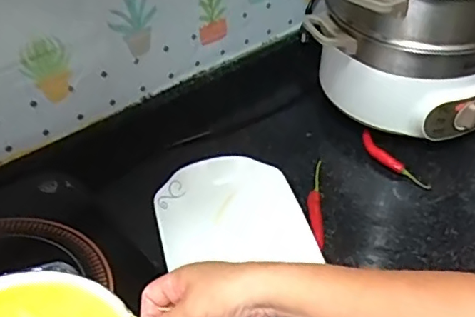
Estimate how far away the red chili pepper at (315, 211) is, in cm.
72.9
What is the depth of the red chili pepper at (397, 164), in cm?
79.7
